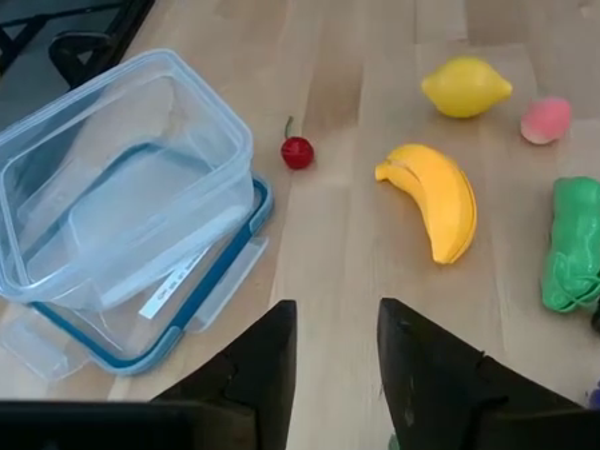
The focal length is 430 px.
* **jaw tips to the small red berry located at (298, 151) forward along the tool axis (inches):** 9.5
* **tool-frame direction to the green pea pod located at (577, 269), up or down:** down
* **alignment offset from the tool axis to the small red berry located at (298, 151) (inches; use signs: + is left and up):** 0.5, 0.4
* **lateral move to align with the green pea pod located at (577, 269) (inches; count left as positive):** -5.4
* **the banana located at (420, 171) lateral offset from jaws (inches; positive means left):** -2.6
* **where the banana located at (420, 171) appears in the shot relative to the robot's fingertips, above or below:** above
